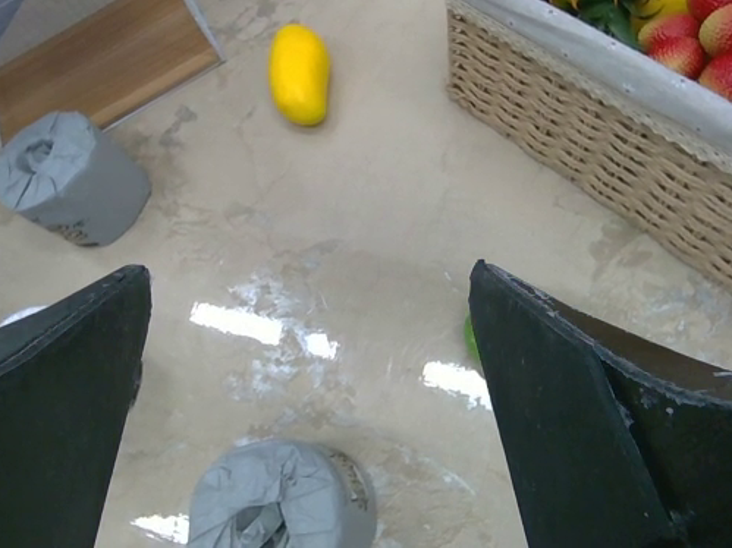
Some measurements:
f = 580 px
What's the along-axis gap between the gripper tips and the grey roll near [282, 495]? That'd be 8 millimeters.
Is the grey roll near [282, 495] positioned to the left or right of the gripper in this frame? Confirmed: left.
